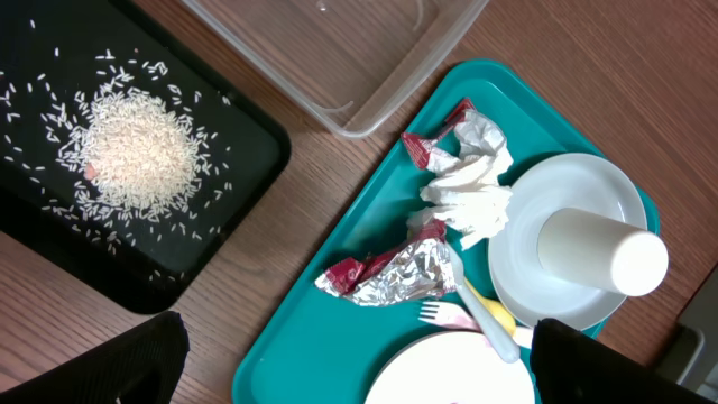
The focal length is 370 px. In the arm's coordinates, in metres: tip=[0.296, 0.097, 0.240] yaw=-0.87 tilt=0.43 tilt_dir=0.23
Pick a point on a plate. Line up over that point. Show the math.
Plate: at (574, 180)
Spot straight below the gripper: (304, 218)
Offset right in the image ≈ 0.278 m
Offset up in the image ≈ 0.038 m
Image right, in the arm's axes = (cos(yaw), sin(yaw)) = (cos(-0.87), sin(-0.87)) = (0.645, -0.764)
Image up, in the arm's axes = (-sin(yaw), cos(yaw)) = (0.764, 0.645)
Move = offset right × image right + offset up × image up = 0.278 × (0.645, -0.764) + 0.038 × (0.764, 0.645) = (0.208, -0.188) m
Goal = tip + move = (0.296, 0.097) + (0.208, -0.188) = (0.504, -0.091) m
Distance to move = √(0.208² + (-0.188)²) = 0.280 m
Lined up before moving (within 0.02 m)? 0.280 ≥ 0.02, so no
